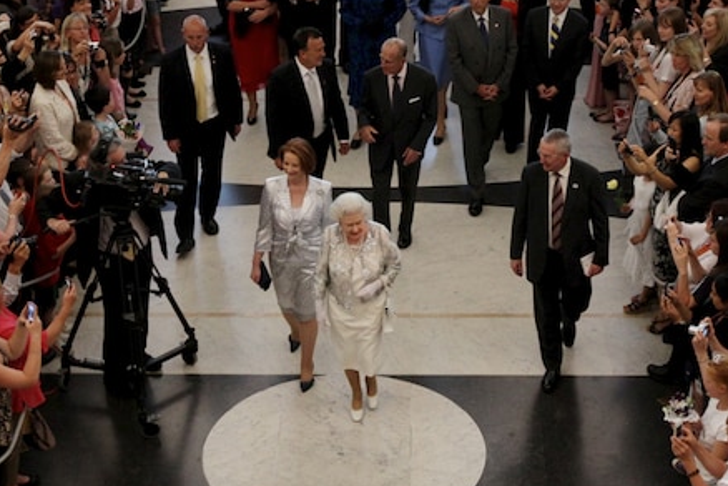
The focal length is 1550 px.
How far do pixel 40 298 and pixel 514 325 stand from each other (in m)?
3.01

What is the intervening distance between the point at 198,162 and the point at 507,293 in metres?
2.54

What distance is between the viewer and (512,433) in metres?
8.70

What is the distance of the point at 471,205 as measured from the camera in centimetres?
1124

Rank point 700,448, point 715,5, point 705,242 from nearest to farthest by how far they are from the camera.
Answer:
point 700,448
point 705,242
point 715,5

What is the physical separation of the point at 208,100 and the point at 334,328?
2439 millimetres

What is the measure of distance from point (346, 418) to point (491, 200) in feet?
10.1

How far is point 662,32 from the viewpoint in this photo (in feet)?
33.4

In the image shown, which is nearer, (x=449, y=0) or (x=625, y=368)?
(x=625, y=368)

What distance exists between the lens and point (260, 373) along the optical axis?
30.6ft

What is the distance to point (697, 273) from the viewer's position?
828cm

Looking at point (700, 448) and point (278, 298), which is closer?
point (700, 448)

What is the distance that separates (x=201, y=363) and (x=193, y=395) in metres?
0.35

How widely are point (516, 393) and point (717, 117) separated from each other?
1.96 metres

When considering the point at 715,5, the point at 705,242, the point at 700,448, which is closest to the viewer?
the point at 700,448

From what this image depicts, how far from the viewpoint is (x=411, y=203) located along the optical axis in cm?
1060

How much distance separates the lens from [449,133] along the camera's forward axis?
41.3 feet

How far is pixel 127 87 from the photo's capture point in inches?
519

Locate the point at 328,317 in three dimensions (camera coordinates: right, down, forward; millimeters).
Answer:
(-198, 411, 8596)

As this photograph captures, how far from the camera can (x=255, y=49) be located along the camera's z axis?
1238 centimetres

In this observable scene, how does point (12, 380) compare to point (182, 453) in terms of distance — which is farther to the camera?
point (182, 453)

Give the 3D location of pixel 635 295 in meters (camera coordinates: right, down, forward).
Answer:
(1.75, 0.34, 9.97)

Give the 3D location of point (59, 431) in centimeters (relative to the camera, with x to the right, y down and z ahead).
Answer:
(-174, 107, 881)
